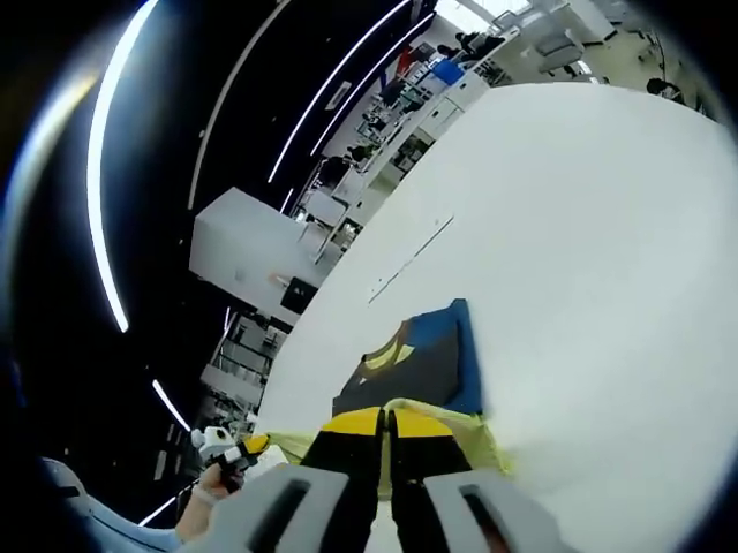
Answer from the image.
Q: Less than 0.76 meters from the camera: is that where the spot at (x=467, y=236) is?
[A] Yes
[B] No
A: A
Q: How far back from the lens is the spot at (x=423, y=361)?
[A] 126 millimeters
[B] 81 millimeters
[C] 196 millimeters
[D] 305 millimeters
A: D
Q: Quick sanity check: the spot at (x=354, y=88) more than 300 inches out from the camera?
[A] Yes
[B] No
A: B
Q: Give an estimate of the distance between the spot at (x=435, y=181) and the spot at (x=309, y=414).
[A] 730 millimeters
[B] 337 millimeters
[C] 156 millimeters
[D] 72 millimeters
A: A
